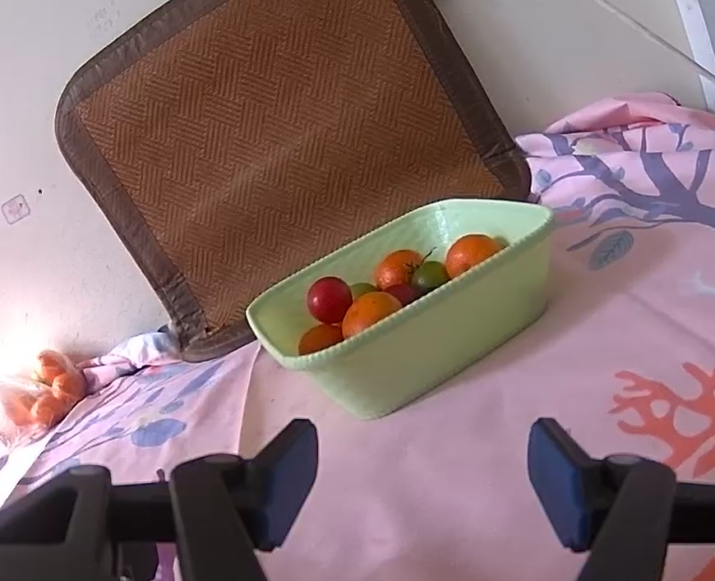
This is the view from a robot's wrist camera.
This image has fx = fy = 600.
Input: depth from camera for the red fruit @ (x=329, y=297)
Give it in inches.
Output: approximately 14.7 inches
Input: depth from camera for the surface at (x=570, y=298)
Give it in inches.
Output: approximately 13.2 inches
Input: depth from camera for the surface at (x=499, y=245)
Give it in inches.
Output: approximately 14.9 inches
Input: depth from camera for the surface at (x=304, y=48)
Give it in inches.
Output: approximately 21.2 inches
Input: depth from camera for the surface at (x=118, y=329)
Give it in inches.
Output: approximately 25.3 inches
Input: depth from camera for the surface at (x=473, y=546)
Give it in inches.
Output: approximately 8.3 inches
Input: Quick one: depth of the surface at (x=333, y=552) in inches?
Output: approximately 9.4 inches
